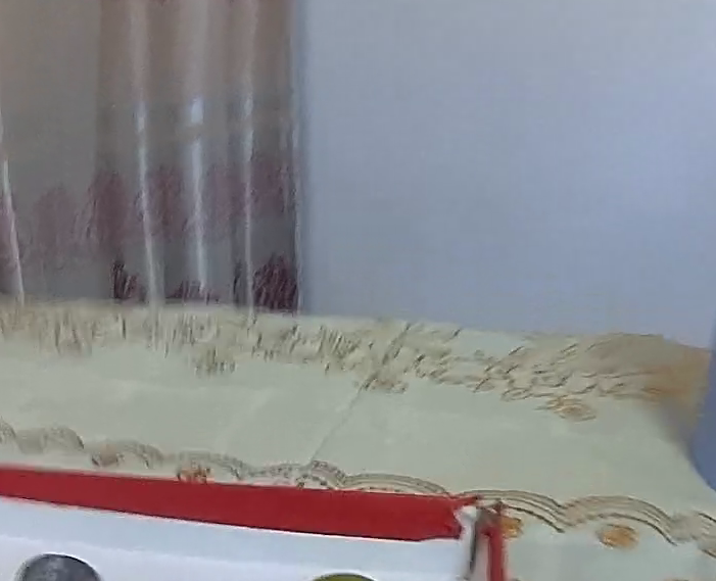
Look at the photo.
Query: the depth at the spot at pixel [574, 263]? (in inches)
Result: 43.9
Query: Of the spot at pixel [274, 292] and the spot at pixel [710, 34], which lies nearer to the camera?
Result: spot at pixel [710, 34]
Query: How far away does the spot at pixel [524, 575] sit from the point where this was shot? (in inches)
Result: 11.6
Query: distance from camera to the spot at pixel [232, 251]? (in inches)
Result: 54.0
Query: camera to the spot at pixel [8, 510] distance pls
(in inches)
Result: 12.1
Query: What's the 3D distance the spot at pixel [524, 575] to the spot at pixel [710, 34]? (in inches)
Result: 34.3
